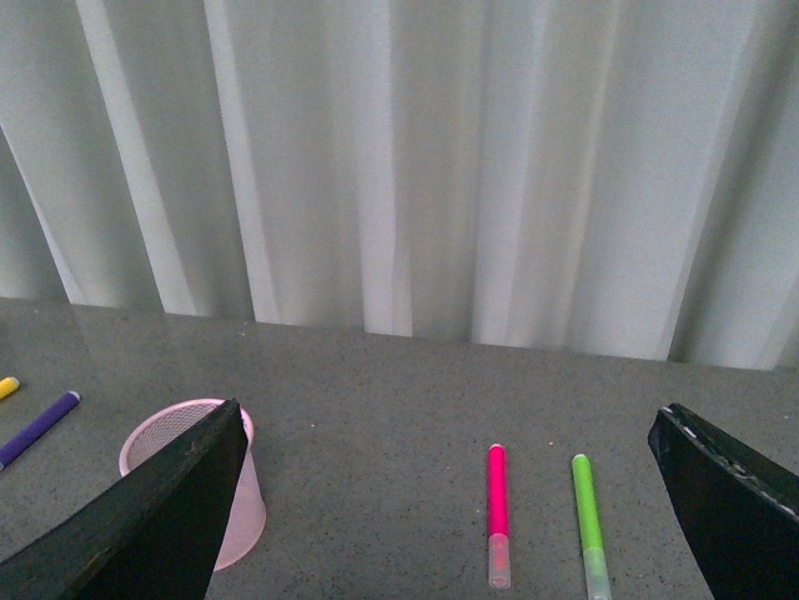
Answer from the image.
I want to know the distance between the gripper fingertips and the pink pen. 35.9 cm in a straight line.
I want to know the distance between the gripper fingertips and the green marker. 33.7 cm in a straight line.
